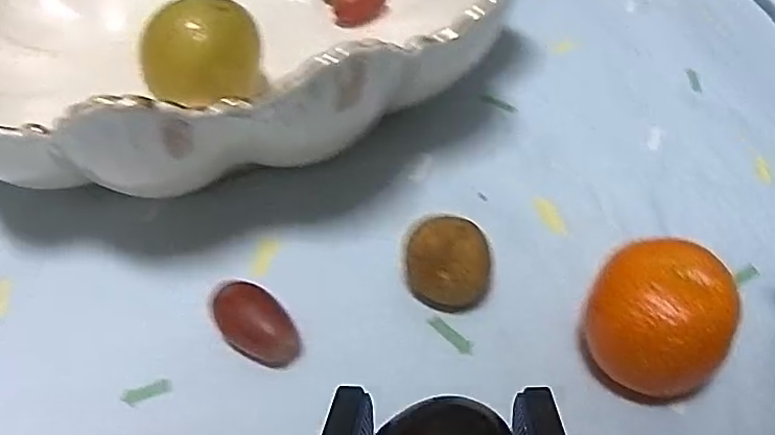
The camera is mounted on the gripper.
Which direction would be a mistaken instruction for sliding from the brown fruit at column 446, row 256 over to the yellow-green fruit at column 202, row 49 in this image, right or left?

Right

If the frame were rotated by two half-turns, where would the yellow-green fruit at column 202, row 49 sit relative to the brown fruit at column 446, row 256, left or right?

Left

